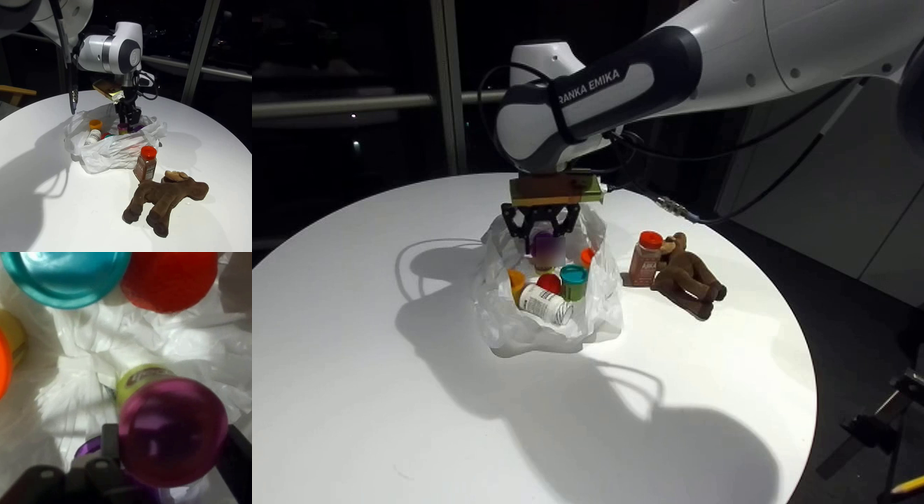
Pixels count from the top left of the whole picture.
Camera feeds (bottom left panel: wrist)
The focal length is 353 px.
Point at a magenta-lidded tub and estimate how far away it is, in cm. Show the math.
Pixel: (173, 434)
Endpoints: (118, 429), (227, 420)
Apparent size = √((227 - 118)² + (429 - 420)²) = 109 px
Physical size ≈ 4.6 cm
Distance = focal length × physical size / apparent size = 353 × 4.6 / 109 = 14.9 cm
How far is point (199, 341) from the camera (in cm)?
19.3
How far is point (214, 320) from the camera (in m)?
0.189
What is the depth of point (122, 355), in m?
0.194
